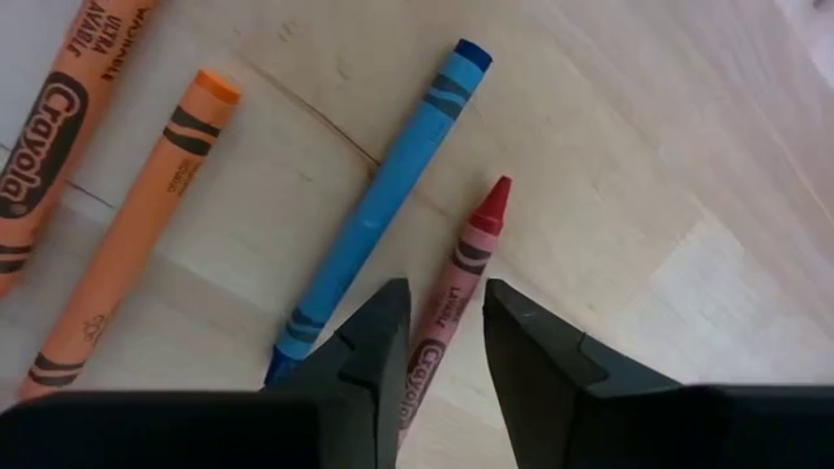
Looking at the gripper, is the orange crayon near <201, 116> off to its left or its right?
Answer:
left
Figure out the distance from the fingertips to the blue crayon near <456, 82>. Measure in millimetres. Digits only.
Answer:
54
